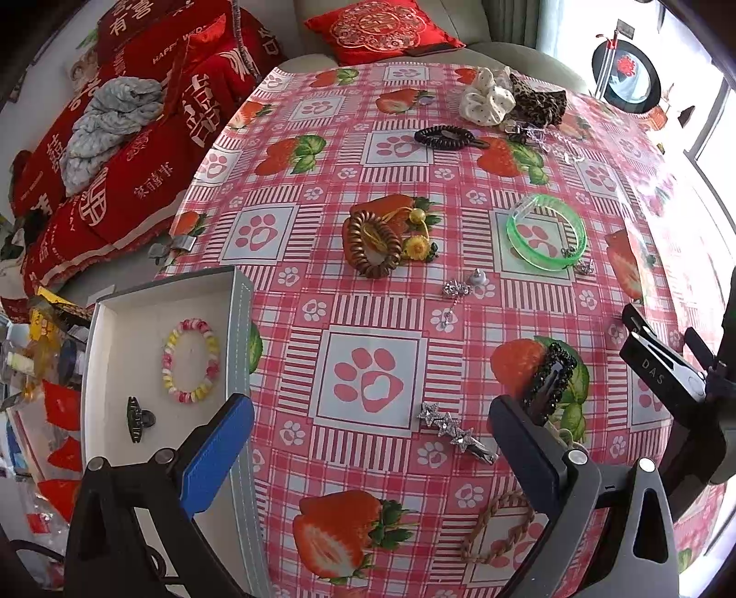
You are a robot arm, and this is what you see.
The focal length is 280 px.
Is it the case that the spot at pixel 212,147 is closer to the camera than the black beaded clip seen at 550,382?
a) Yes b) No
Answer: b) No
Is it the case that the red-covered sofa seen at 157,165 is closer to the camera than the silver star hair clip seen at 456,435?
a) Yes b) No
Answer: b) No
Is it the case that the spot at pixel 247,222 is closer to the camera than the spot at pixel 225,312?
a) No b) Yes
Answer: a) No
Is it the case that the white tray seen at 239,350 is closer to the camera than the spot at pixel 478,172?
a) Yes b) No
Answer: a) Yes
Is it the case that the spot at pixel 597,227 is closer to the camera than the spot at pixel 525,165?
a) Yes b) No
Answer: a) Yes
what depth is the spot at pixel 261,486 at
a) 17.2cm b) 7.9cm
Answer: a) 17.2cm
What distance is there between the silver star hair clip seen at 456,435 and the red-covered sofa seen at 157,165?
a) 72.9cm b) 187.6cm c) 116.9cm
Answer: c) 116.9cm
